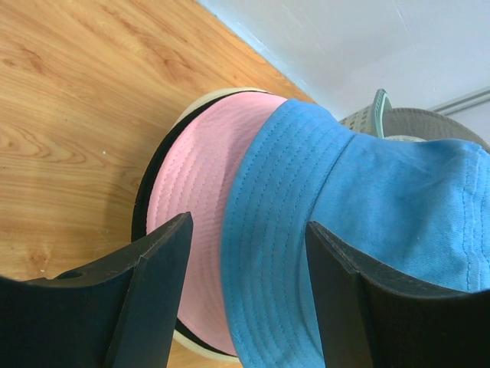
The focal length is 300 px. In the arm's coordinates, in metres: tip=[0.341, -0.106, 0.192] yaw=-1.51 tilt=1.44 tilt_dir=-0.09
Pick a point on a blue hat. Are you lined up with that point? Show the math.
Blue hat: at (407, 202)
Where the gripper would land if it went straight down: (94, 273)
Offset right in the image ≈ 0.062 m
Offset up in the image ≈ 0.015 m
Image right, in the arm's axes = (cos(yaw), sin(yaw)) = (cos(-1.51), sin(-1.51)) = (0.061, -0.998)
Image up, in the arm's axes = (-sin(yaw), cos(yaw)) = (0.998, 0.061)
Move = offset right × image right + offset up × image up = 0.062 × (0.061, -0.998) + 0.015 × (0.998, 0.061) = (0.019, -0.061) m
Target = tip + move = (0.341, -0.106) + (0.019, -0.061) = (0.360, -0.167) m
Distance to move = √(0.019² + (-0.061)²) = 0.064 m
Lined up (within 0.02 m)? 0.064 ≥ 0.02, so no
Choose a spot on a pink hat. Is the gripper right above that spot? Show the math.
Pink hat: at (197, 170)
Where the gripper would land if it went straight down: (94, 273)
Offset right in the image ≈ -0.001 m
Offset up in the image ≈ 0.049 m
Image right, in the arm's axes = (cos(yaw), sin(yaw)) = (cos(-1.51), sin(-1.51)) = (0.061, -0.998)
Image up, in the arm's axes = (-sin(yaw), cos(yaw)) = (0.998, 0.061)
Move = offset right × image right + offset up × image up = -0.001 × (0.061, -0.998) + 0.049 × (0.998, 0.061) = (0.049, 0.004) m
Target = tip + move = (0.341, -0.106) + (0.049, 0.004) = (0.390, -0.102) m
Distance to move = √(0.049² + 0.004²) = 0.049 m
Lined up (within 0.02 m)? 0.049 ≥ 0.02, so no
